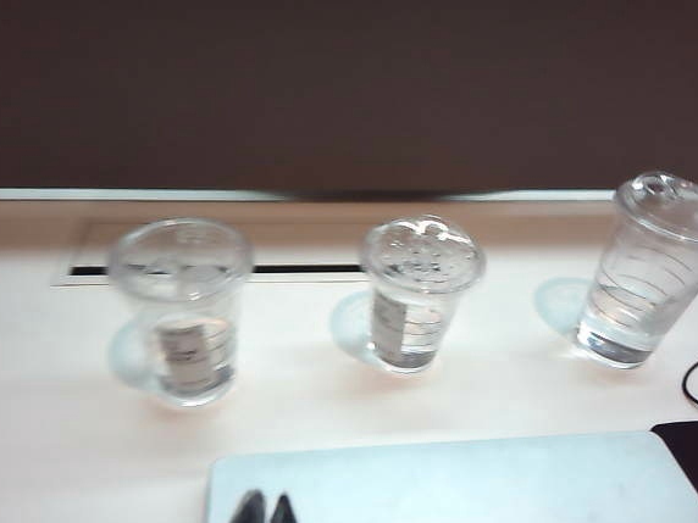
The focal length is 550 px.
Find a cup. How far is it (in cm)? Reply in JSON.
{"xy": [648, 279], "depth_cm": 42.5}
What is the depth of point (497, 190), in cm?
68.6
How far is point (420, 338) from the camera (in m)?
0.438
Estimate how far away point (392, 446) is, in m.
0.390
